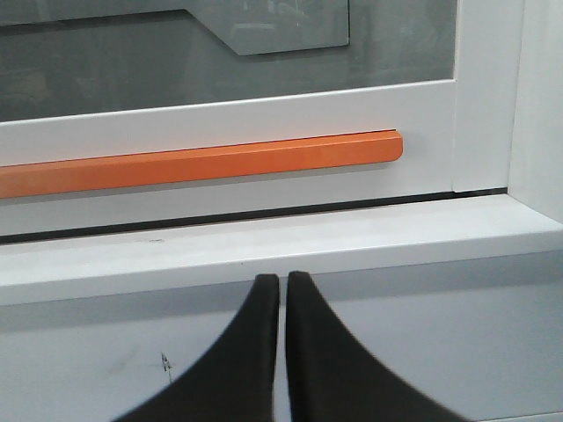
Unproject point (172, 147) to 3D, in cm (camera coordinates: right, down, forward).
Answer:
(-9.6, -4.4, 38.2)

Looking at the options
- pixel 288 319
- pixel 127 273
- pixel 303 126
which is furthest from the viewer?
pixel 303 126

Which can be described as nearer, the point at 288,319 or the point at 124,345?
the point at 288,319

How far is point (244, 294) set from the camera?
377mm

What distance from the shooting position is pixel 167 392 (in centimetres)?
6.4

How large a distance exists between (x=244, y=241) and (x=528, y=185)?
257 millimetres

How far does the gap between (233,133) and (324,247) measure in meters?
0.127

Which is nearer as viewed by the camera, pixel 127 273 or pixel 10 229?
pixel 127 273

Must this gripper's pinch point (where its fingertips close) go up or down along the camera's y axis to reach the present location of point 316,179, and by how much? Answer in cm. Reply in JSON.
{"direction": "up", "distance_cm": 4.6}

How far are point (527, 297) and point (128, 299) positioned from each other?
349 millimetres

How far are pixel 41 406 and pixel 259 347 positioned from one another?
426 millimetres

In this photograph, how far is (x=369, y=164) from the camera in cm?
39.7

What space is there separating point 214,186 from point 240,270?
0.082 m

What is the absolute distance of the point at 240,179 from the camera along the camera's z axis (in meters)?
0.391

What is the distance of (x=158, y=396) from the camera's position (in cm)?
6.3

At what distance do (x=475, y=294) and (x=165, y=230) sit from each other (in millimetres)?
283

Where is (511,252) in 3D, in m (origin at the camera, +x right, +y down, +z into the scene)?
(0.193, 0.047, 0.370)

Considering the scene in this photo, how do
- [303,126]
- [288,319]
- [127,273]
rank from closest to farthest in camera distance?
[288,319] → [127,273] → [303,126]

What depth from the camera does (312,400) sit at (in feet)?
0.244

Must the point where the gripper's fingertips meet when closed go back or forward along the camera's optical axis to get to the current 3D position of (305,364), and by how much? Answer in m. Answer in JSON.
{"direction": "back", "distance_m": 0.036}

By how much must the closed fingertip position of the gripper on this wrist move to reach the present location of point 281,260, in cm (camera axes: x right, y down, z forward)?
(-0.1, 2.3, 23.9)

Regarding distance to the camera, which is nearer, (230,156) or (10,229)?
(230,156)

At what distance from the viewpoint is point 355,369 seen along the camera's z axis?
0.075 m

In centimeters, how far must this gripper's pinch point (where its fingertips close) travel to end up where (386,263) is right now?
26.3

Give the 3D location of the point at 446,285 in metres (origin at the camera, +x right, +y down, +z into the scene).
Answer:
(0.145, 0.078, 0.386)

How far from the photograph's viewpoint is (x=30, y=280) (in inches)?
13.70

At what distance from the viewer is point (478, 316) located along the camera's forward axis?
39.6 cm
